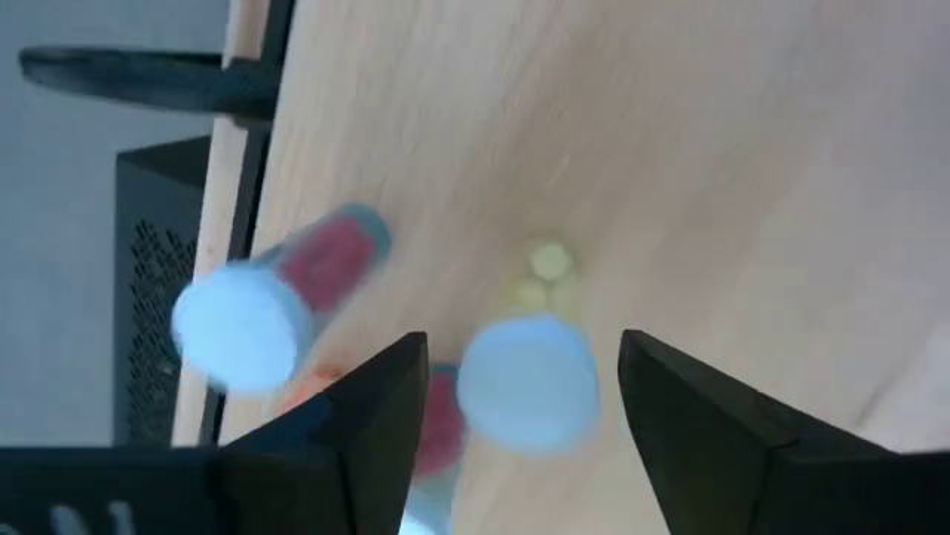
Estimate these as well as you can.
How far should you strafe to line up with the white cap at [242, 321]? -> Left by 5.6cm.
